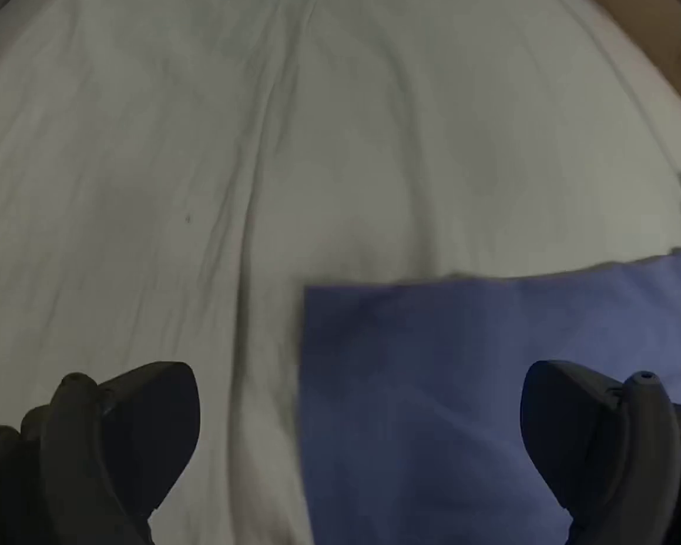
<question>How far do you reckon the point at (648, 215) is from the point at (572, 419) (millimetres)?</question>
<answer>about 314mm</answer>
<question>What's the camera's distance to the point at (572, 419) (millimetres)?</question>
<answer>about 66mm</answer>
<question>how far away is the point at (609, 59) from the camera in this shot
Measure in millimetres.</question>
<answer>about 368mm</answer>
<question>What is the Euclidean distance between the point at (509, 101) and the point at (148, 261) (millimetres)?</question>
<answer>about 315mm</answer>
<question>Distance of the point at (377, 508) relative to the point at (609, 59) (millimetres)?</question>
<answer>about 691mm</answer>
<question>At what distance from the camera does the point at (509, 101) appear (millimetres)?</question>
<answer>about 253mm</answer>
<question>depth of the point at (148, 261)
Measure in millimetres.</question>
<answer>about 165mm</answer>
